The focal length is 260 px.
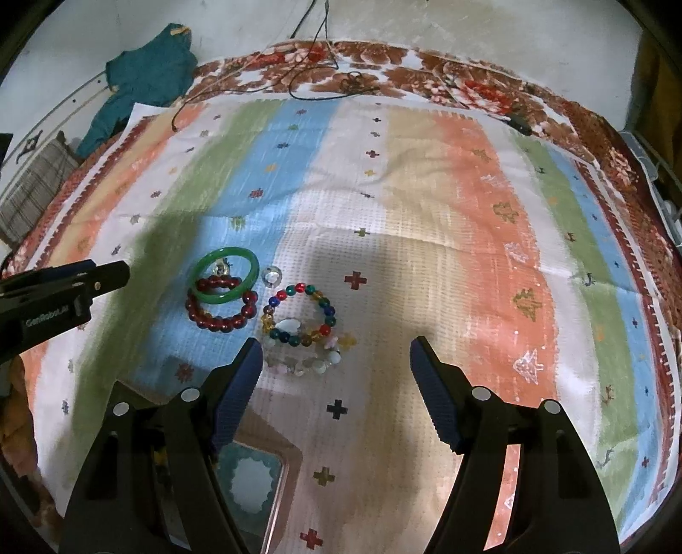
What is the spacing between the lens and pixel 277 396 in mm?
193

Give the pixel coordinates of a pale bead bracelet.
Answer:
(299,367)

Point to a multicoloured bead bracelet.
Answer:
(326, 307)

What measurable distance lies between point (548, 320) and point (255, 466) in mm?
316

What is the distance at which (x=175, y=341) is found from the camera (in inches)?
8.38

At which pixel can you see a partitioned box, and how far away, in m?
(281, 460), 0.116 m

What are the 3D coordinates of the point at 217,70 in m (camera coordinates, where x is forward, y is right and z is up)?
(0.590, -0.409, 0.690)

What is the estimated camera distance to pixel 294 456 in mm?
167

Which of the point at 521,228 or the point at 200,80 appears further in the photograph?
the point at 200,80

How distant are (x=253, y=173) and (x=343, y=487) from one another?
0.379m

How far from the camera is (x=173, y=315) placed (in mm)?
226

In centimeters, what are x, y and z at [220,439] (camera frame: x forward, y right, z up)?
(6.3, -3.7, -4.9)

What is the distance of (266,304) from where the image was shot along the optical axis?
0.770ft

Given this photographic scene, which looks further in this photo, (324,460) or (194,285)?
(194,285)

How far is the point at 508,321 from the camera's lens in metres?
0.221

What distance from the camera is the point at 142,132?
46.4 cm

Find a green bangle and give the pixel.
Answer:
(225, 252)

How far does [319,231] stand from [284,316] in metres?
0.099

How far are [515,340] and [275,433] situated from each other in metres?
0.236

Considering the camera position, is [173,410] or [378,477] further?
[378,477]

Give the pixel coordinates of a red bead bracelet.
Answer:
[213, 322]

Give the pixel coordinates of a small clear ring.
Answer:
(272, 276)

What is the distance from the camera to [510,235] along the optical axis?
275 millimetres
